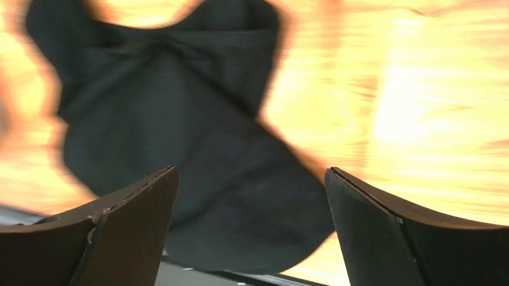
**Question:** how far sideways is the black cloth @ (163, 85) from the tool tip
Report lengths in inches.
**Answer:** 2.8 inches left, approximately.

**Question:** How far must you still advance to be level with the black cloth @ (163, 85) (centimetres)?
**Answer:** 8.8 centimetres in the pointing direction.

